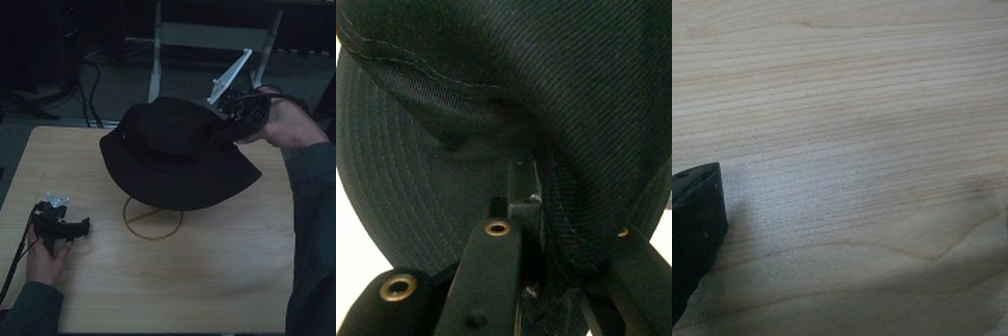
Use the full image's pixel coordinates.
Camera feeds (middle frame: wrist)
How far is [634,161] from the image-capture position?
2.44 inches

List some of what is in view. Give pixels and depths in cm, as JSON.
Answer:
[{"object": "fabric", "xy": [576, 231], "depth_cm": 6.9}]

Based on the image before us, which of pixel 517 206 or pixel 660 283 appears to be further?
pixel 517 206

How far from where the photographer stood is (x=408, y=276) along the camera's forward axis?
63 millimetres

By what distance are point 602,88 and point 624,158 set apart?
15 mm

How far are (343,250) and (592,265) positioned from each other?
387 mm

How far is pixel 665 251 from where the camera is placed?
416 mm

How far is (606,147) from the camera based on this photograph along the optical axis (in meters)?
0.06

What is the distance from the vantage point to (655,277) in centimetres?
6.0

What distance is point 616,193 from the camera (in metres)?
0.06

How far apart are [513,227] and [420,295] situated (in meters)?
0.03

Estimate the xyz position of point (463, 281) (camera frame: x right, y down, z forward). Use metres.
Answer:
(-0.008, 0.022, 0.060)

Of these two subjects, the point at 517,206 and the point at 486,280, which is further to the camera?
the point at 517,206

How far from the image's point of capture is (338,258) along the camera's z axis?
1.235 feet

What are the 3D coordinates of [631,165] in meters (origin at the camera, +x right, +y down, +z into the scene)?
(0.026, 0.000, 0.062)

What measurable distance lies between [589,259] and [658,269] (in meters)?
0.01

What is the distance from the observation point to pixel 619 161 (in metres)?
0.06
